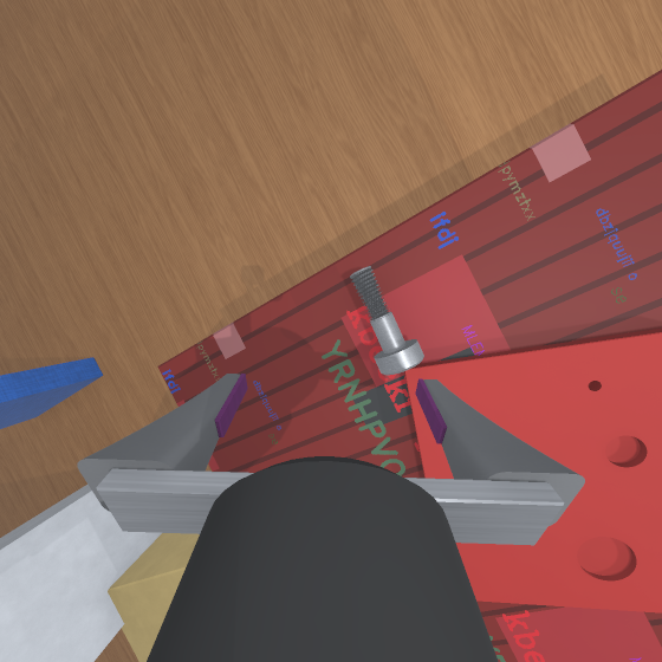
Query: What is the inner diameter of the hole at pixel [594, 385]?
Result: 0.7 centimetres
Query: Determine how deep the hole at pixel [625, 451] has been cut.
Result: 0.4 centimetres
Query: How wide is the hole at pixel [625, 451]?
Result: 2.0 centimetres
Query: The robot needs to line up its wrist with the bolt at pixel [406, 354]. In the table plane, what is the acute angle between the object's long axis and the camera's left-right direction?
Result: 65 deg
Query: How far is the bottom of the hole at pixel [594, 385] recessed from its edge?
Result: 0.7 centimetres
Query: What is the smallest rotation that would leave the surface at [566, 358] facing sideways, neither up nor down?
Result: 90 deg
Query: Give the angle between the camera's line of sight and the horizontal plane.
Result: 76 deg
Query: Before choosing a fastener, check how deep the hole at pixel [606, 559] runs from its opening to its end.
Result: 0.3 centimetres
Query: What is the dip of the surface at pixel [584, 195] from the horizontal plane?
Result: 0 deg
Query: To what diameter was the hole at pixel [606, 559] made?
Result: 3.1 centimetres
